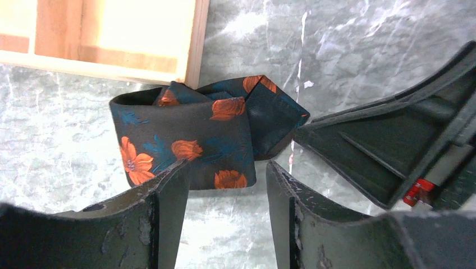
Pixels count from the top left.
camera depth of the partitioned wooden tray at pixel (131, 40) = 8.5 inches
